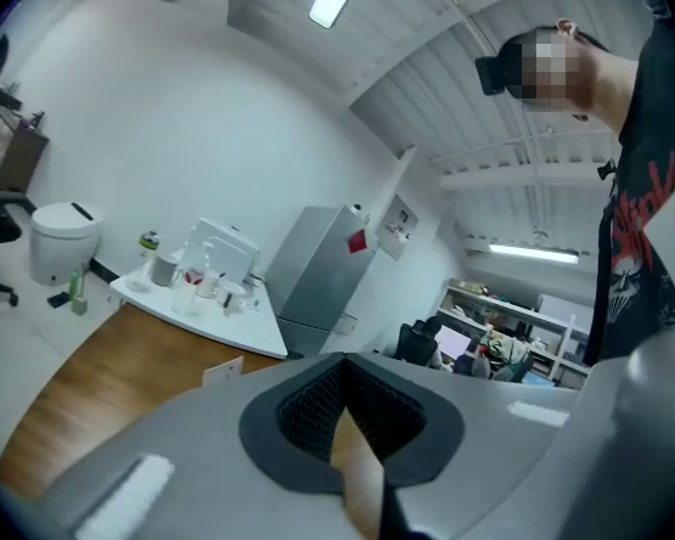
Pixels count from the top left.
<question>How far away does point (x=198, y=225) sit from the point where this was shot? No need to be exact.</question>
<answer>0.7m</answer>
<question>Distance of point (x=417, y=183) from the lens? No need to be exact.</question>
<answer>2.1m</answer>
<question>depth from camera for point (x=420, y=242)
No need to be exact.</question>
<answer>2.3m</answer>
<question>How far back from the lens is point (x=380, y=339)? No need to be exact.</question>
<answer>2.3m</answer>
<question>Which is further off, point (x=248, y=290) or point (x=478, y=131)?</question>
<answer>point (x=478, y=131)</answer>
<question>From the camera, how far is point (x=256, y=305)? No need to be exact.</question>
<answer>0.8m</answer>
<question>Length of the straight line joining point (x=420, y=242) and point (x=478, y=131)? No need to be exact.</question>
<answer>1.5m</answer>
